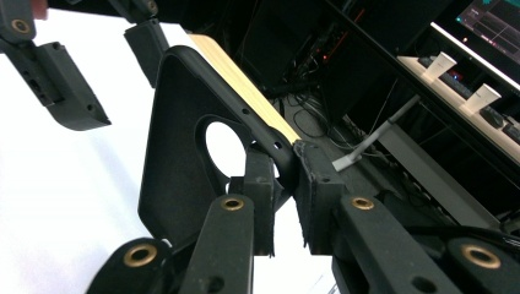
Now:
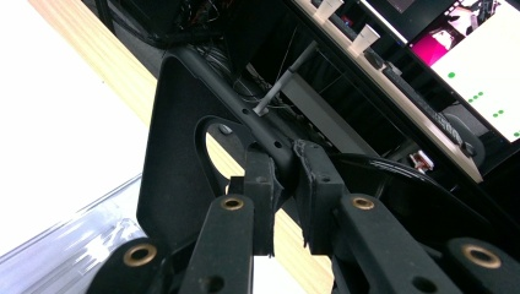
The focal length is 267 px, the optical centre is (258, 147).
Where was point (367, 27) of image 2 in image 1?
[485, 87]
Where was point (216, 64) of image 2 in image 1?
[312, 111]
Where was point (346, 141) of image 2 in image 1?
[451, 197]
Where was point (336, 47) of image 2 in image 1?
[452, 110]
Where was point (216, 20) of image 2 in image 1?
[315, 72]
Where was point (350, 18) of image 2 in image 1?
[459, 73]
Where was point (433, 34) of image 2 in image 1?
out of view
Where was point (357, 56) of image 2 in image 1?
[471, 115]
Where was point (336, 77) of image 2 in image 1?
[439, 129]
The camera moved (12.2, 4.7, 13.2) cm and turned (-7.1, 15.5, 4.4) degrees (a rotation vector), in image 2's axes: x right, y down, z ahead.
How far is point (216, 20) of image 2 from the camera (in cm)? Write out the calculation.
Match in image 1: (315, 72)
Lens distortion: small
With the camera's turn undone = (315, 72) rotated by (7.1, -15.5, -4.4) degrees = (235, 35)
Parallax in x = 235 - 216 = 19 px
Pixels from centre = 235 - 258 = -23 px
Depth = (focal length * move right - pixels from centre * move ahead) / parallax = (267 * 12.2 - (-23) * 13.2) / 19 = (3257.4 - (-303.6)) / 19 = 3561 / 19 = 187.4 cm
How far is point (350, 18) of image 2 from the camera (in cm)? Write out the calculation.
Match in image 1: (459, 73)
Lens distortion: small
With the camera's turn undone = (459, 73) rotated by (7.1, -15.5, -4.4) degrees = (362, 38)
Parallax in y = 38 - 18 = 20 px
Pixels from centre = 38 - 147 = -109 px
Depth = (focal length * move down - pixels from centre * move ahead) / parallax = (267 * 4.7 - (-109) * 13.2) / 20 = (1254.9 - (-1438.8)) / 20 = 2693.7 / 20 = 134.7 cm
